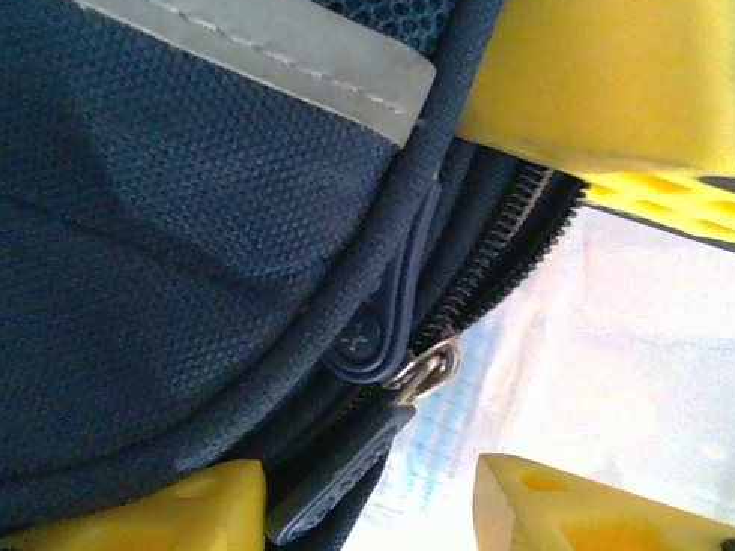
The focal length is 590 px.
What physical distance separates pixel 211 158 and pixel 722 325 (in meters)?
0.39

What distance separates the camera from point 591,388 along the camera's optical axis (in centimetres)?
28.7

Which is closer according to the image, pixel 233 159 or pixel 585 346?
pixel 233 159

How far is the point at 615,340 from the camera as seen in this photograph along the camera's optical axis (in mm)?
299

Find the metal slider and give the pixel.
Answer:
(427, 371)

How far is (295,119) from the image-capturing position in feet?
0.22

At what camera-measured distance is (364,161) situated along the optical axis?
6.8 cm

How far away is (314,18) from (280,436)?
0.190 feet

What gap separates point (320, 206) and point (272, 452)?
0.04 m

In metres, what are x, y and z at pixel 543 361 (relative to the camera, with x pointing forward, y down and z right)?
(0.267, 0.038, 0.079)

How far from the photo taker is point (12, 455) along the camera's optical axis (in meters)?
0.07

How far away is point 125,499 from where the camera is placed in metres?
0.07

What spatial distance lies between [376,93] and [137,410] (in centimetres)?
4.8

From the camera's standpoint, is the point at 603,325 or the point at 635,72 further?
the point at 603,325

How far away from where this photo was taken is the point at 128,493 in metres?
0.07

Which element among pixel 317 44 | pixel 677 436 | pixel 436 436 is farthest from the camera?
pixel 677 436

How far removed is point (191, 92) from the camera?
0.220ft

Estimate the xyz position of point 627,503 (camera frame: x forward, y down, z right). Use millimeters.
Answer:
(74, 28, 32)
